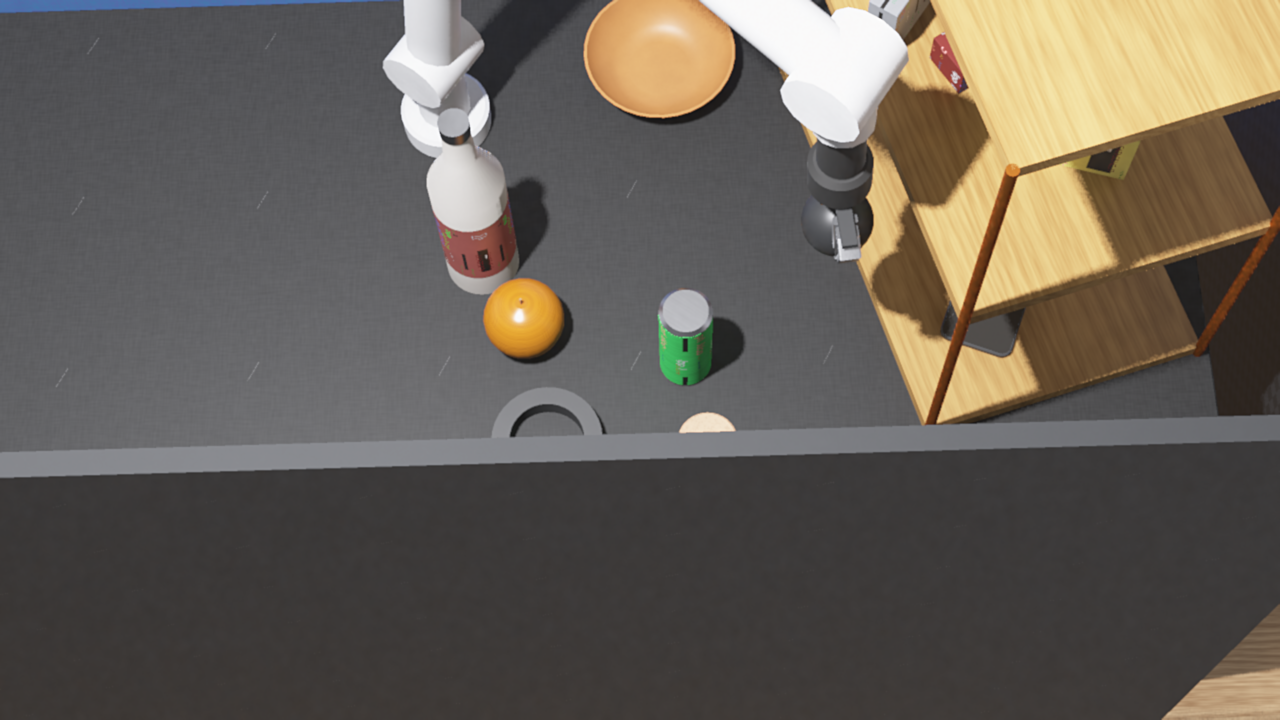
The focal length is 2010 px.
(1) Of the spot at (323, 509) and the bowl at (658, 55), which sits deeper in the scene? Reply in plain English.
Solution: Of the spot at (323, 509) and the bowl at (658, 55), the camera is farther from the bowl at (658, 55).
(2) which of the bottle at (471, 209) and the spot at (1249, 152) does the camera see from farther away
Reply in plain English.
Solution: Of the two, the bottle at (471, 209) and the spot at (1249, 152), the farther is the spot at (1249, 152).
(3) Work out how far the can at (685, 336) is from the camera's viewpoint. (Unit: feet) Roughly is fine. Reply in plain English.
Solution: The distance between the lens and the can at (685, 336) is 6 ft.
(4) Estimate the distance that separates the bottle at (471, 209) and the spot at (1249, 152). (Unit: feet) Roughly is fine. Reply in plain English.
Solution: Taking depth into account, the bottle at (471, 209) and the spot at (1249, 152) are 3 ft apart.
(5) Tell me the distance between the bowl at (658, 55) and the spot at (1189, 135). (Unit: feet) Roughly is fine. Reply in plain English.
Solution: The actual distance between the bowl at (658, 55) and the spot at (1189, 135) is close to 2 ft.
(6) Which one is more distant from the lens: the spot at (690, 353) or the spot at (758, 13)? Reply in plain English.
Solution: Comparing the spot at (758, 13) and the spot at (690, 353), the more distant object is the spot at (690, 353).
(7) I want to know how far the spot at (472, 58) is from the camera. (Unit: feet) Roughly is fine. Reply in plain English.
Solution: In this image, the depth of the spot at (472, 58) is roughly 7 ft.
